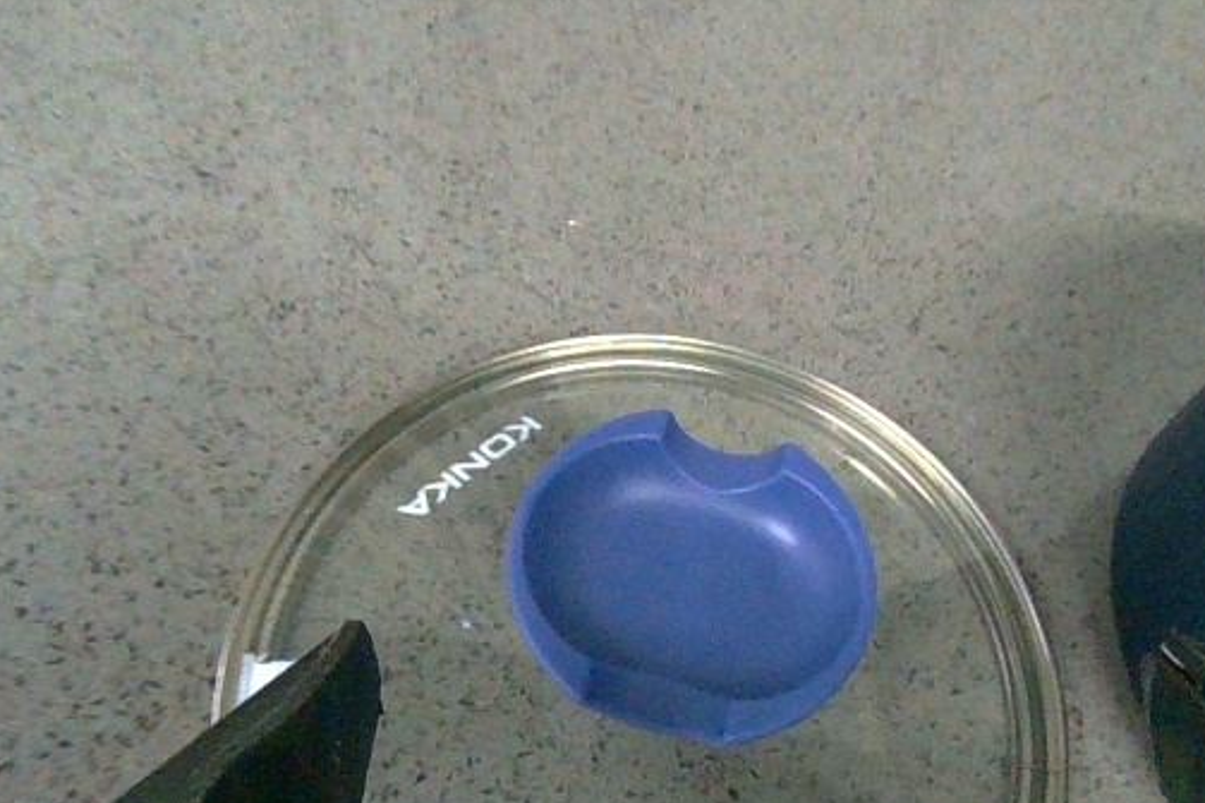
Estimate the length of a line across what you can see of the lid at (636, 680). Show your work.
True size: about 17.0 cm
Opposite edges: (219, 680), (1055, 680)
Apparent size = 1055 - 219 = 836 px
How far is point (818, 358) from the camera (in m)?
0.253
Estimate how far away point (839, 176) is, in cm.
29.8
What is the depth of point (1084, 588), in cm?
22.3
